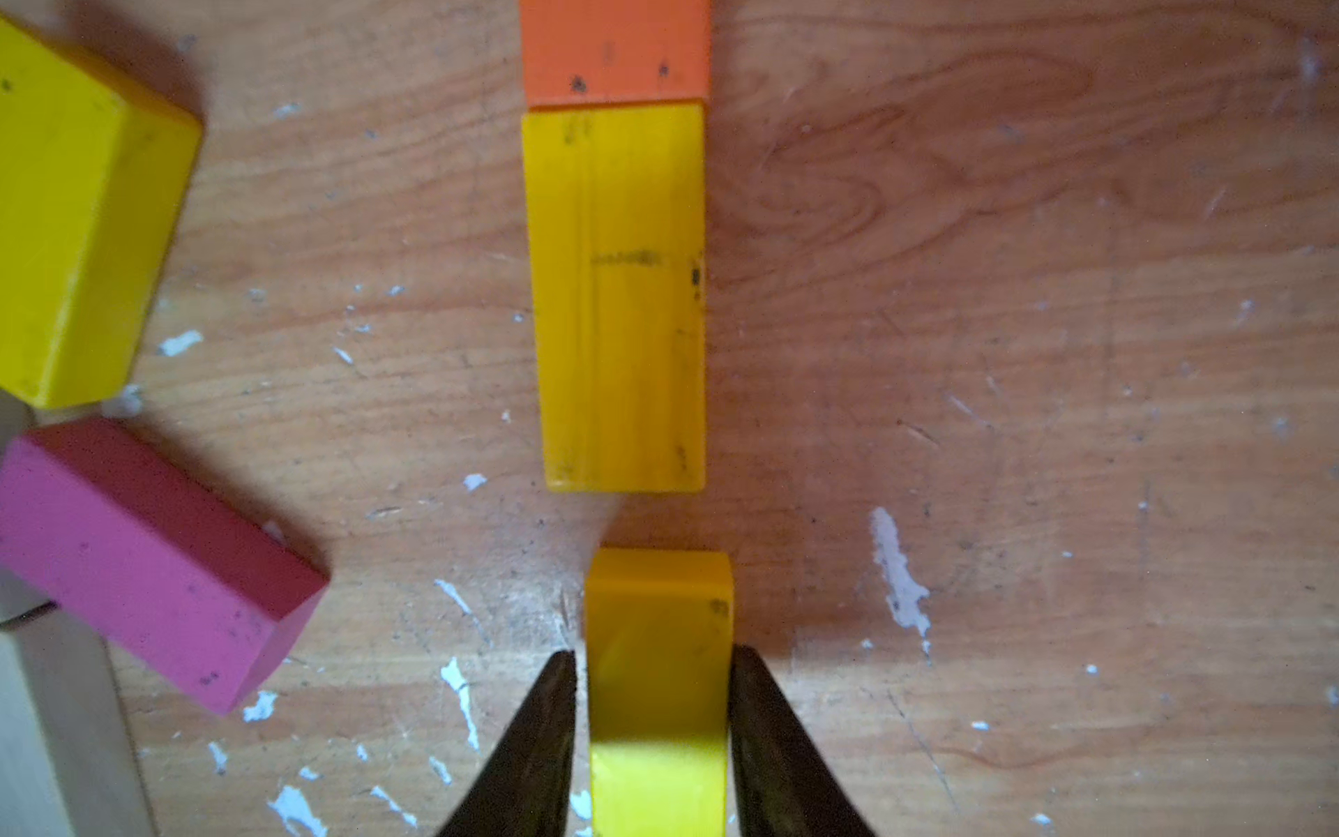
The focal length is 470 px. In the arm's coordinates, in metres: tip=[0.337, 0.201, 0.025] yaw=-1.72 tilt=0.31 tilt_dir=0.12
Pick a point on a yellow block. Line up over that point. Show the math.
Yellow block: pixel (655, 602)
Going straight down, the gripper lands at: (658, 675)
Error right in the picture ≈ 0.000 m
Error up in the picture ≈ 0.020 m
Picture right, in the arm's axes = (cos(yaw), sin(yaw)) = (cos(-1.72), sin(-1.72)) = (-0.149, -0.989)
Picture up, in the arm's axes = (-sin(yaw), cos(yaw)) = (0.989, -0.149)
Move = error right × picture right + error up × picture up = 0.000 × (-0.149, -0.989) + 0.020 × (0.989, -0.149) = (0.020, -0.003) m
New position = tip + move = (0.337, 0.201) + (0.020, -0.003) = (0.357, 0.198) m
Distance to move = √(0.020² + (-0.003)²) = 0.02022 m
Already lined up (within 0.02 m)? 0.02022 ≥ 0.02, so no
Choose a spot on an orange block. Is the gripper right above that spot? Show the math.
Orange block: pixel (615, 50)
Going straight down, the gripper lands at: (658, 675)
Error right in the picture ≈ -0.007 m
Error up in the picture ≈ 0.104 m
Picture right, in the arm's axes = (cos(yaw), sin(yaw)) = (cos(-1.72), sin(-1.72)) = (-0.149, -0.989)
Picture up, in the arm's axes = (-sin(yaw), cos(yaw)) = (0.989, -0.149)
Move = error right × picture right + error up × picture up = -0.007 × (-0.149, -0.989) + 0.104 × (0.989, -0.149) = (0.104, -0.009) m
New position = tip + move = (0.337, 0.201) + (0.104, -0.009) = (0.441, 0.192) m
Distance to move = √(0.104² + (-0.009)²) = 0.104 m
Lined up (within 0.02 m)? 0.104 ≥ 0.02, so no
